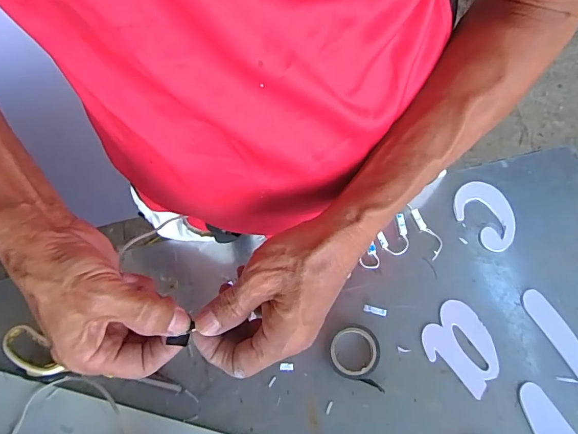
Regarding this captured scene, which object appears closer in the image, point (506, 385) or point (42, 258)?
point (42, 258)

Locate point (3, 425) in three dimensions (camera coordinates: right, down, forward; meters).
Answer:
(-0.298, 0.218, 0.433)

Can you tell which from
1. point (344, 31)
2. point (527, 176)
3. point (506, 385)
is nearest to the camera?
point (344, 31)

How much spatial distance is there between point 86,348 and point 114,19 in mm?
192

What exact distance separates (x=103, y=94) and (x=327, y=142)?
0.139 metres

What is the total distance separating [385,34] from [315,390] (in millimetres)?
350

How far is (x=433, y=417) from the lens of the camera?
40.9 cm

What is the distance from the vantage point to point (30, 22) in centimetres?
22.8

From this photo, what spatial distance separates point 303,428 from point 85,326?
0.260 metres

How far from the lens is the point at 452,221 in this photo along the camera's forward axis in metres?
0.481

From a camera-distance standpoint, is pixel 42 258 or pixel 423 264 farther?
pixel 423 264

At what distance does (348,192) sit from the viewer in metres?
0.279

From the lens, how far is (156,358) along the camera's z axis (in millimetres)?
282

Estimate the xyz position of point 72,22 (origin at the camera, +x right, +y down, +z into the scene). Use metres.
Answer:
(-0.113, -0.101, 0.221)

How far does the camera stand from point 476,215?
1.572ft

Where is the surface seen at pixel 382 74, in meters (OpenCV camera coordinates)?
(0.063, -0.095, 0.270)

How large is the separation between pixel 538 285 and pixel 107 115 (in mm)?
466

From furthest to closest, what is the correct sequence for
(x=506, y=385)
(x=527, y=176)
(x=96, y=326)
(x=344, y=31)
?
(x=527, y=176) > (x=506, y=385) > (x=96, y=326) > (x=344, y=31)

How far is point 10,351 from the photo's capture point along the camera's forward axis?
434mm

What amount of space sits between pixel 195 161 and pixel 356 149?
0.359 feet

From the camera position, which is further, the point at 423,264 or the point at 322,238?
the point at 423,264

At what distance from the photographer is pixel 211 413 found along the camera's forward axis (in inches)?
16.76

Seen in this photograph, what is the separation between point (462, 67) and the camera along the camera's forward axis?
27.9 cm
